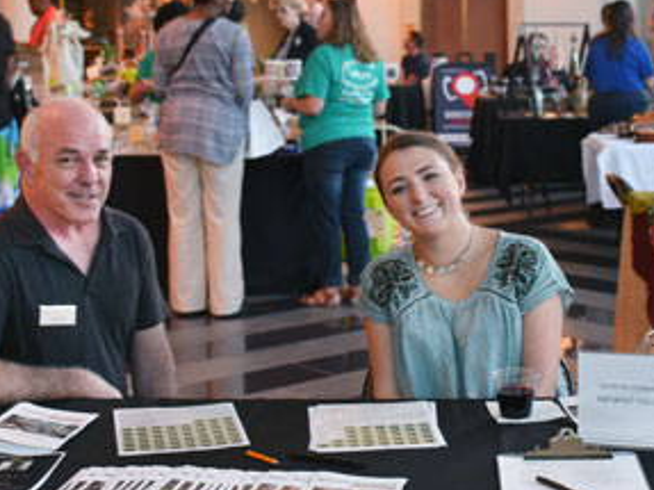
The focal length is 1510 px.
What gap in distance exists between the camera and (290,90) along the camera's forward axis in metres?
7.13

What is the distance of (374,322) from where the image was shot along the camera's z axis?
9.53 ft

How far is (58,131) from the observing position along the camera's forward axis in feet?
9.71

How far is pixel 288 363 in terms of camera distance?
578 centimetres

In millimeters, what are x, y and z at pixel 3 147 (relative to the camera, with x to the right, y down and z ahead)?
(-1541, -467, 7177)

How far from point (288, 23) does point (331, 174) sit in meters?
1.15

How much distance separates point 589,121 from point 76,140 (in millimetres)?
7449

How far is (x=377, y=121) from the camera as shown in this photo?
7851 mm

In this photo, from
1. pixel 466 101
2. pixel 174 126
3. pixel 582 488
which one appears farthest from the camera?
pixel 466 101

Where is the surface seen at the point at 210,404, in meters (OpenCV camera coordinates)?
(-0.19, 0.27, 2.51)

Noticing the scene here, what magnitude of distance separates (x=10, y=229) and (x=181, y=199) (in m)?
3.80

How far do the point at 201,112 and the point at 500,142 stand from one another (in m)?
4.37

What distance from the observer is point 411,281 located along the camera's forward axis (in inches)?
114

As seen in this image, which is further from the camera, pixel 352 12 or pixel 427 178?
pixel 352 12

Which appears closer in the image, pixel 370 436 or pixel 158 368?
pixel 370 436

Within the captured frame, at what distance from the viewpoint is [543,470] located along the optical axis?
7.00 feet

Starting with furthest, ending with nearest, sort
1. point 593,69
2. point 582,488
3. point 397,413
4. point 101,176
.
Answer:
point 593,69 > point 101,176 > point 397,413 > point 582,488

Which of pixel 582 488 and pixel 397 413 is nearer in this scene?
pixel 582 488

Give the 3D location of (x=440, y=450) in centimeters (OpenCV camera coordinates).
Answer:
(17, 30, 225)

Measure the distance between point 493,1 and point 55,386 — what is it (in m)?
17.5

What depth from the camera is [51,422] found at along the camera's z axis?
2.42 metres

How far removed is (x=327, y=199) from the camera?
684 centimetres

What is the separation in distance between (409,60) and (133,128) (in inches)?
390
